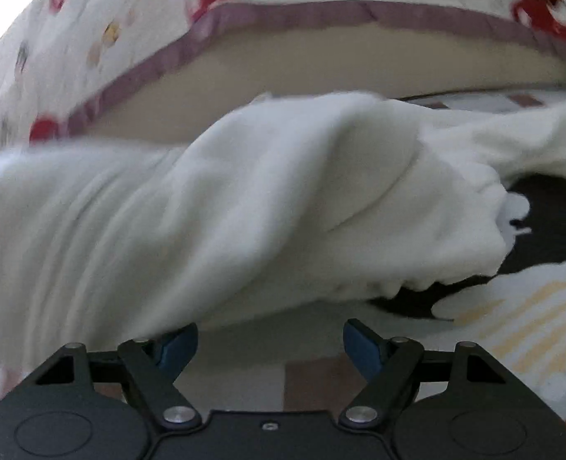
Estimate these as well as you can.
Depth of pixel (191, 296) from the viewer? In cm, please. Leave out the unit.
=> 11.7
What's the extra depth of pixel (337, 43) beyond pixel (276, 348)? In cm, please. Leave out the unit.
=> 24.2
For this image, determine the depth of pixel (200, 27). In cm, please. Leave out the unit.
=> 40.7
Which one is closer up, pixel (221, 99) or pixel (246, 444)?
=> pixel (246, 444)
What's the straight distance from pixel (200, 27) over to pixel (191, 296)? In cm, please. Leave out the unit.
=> 47.0
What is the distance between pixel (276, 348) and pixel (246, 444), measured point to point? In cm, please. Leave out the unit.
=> 15.5
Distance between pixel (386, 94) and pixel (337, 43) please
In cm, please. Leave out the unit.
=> 12.6
